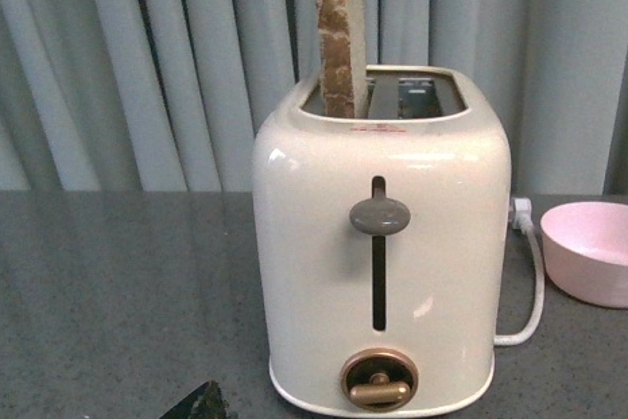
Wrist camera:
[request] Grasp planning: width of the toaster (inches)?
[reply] ~4.6 inches
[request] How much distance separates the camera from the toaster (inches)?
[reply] ~8.3 inches
